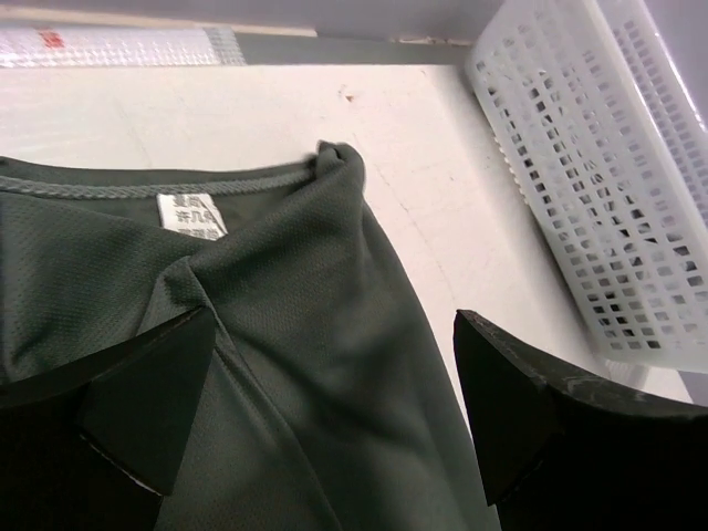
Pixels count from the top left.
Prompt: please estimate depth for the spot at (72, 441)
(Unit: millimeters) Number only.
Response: 76

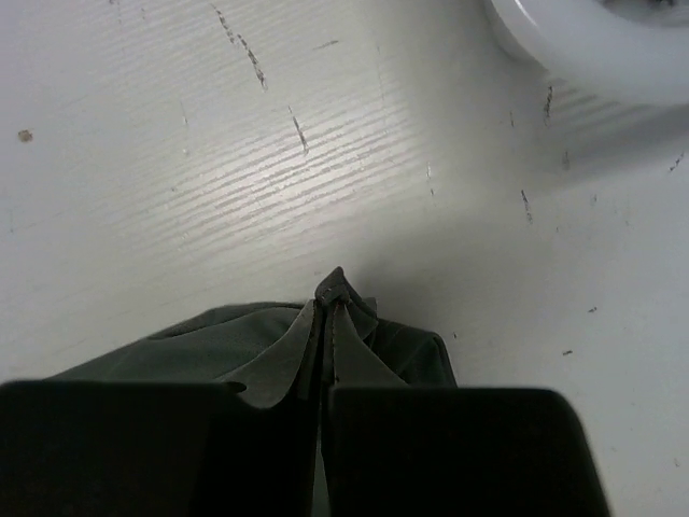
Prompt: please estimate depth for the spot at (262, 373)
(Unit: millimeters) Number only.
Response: 84

